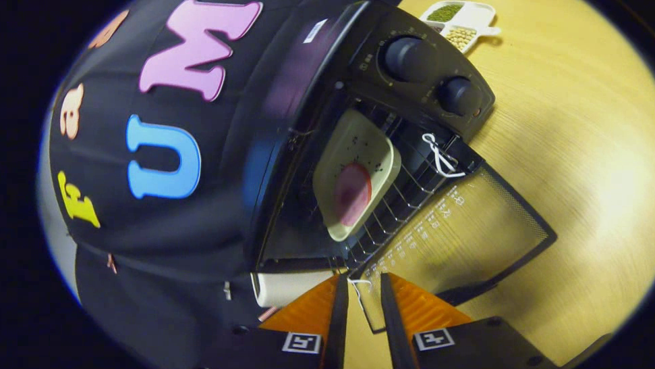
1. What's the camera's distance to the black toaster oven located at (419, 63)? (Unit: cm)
Roughly 11.1 centimetres.
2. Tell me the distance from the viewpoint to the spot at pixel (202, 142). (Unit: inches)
Roughly 24.1 inches.
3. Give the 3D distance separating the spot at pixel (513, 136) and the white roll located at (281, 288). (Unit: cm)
Roughly 41.0 centimetres.
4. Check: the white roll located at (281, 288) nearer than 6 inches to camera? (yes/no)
No.
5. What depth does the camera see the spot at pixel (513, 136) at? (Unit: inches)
Roughly 6.6 inches.
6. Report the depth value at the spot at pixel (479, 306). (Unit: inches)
Roughly 6.4 inches.
